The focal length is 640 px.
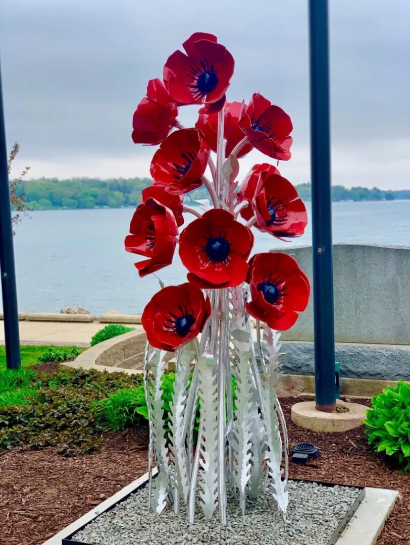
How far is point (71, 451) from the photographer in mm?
4207

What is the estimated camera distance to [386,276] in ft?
17.7

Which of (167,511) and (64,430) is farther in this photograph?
(64,430)

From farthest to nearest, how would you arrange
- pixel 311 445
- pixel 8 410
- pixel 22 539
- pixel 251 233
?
1. pixel 8 410
2. pixel 311 445
3. pixel 22 539
4. pixel 251 233

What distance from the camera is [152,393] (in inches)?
111

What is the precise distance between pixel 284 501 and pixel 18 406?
2857mm

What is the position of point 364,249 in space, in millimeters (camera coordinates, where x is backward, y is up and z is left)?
(-5441, 198, -1351)

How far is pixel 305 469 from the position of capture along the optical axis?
3730mm

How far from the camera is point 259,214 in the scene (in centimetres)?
256

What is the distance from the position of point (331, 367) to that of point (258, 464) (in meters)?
1.82

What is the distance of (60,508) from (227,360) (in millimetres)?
1333

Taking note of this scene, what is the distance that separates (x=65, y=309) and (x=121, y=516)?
37.6 feet

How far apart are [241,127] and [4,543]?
7.16 feet

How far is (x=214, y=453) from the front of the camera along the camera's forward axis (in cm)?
262

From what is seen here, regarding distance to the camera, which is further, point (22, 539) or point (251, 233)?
point (22, 539)

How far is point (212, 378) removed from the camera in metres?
2.59

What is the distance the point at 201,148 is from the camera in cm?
261

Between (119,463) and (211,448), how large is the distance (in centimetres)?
155

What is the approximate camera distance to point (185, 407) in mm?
2844

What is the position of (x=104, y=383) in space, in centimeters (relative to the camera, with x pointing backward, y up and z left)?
(-554, -95, 87)

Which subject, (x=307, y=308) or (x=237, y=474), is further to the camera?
(x=307, y=308)

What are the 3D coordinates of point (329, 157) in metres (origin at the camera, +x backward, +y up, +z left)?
(-4.51, 0.81, -0.87)

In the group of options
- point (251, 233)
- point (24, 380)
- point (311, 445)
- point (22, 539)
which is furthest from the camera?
point (24, 380)
